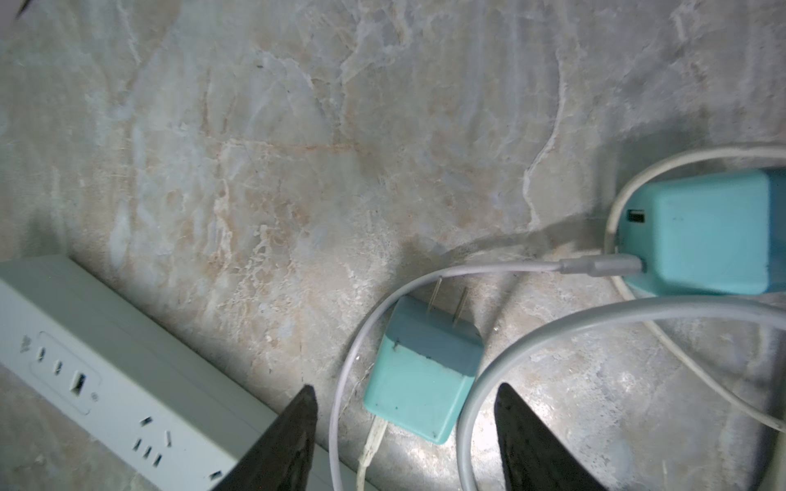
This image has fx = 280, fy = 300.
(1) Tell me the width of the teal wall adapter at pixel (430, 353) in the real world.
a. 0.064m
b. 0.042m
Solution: b. 0.042m
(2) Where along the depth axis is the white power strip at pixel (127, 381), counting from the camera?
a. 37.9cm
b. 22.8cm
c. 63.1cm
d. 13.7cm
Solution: d. 13.7cm
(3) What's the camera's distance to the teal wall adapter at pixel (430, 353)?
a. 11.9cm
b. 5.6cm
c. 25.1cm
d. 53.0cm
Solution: a. 11.9cm
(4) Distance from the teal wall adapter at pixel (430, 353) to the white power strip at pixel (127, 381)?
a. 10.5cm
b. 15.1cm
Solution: b. 15.1cm
